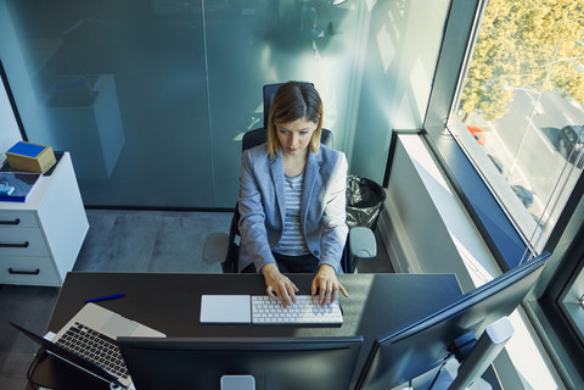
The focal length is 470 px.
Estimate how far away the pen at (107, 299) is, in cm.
164.1
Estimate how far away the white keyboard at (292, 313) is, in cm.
161.8
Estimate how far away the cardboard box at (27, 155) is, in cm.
255.9
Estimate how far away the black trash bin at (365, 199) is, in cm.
296.9
